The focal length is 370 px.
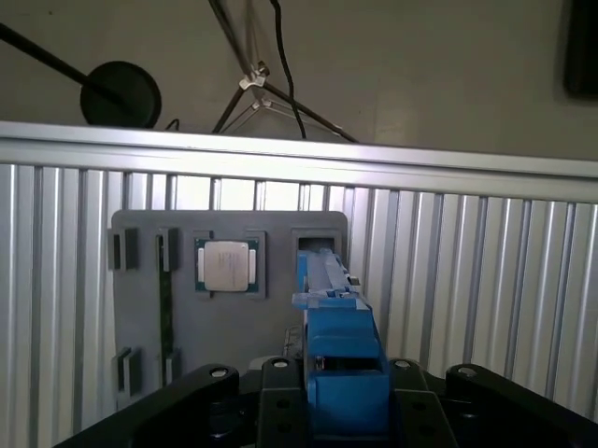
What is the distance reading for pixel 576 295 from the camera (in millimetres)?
334

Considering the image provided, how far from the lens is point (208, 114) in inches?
44.04

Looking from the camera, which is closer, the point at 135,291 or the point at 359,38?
the point at 135,291

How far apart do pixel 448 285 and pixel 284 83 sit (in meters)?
0.937

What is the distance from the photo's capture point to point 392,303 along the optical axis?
0.332 m

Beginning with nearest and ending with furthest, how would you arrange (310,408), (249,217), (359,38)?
(310,408)
(249,217)
(359,38)

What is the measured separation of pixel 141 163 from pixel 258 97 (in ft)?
2.561

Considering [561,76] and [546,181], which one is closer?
[546,181]

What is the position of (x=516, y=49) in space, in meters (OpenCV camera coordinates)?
(0.664, -0.550, 1.115)

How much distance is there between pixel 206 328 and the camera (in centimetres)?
32.7

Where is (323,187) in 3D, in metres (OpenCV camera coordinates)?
(0.022, -0.037, 0.328)

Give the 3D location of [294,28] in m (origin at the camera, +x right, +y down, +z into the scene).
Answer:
(-0.011, -0.606, 1.108)

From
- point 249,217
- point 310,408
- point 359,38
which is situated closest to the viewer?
point 310,408

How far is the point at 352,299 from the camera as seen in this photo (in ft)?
0.449

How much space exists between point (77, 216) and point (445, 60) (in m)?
1.134

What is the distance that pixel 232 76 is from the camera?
3.655 ft

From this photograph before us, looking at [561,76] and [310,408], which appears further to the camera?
[561,76]

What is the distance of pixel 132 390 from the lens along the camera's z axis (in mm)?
310

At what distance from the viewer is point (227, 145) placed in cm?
32.6

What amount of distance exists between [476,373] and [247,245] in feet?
0.730

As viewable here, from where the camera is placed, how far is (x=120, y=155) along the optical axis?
32.5 cm

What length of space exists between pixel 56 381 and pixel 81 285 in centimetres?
9.2

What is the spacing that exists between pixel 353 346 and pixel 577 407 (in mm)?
355
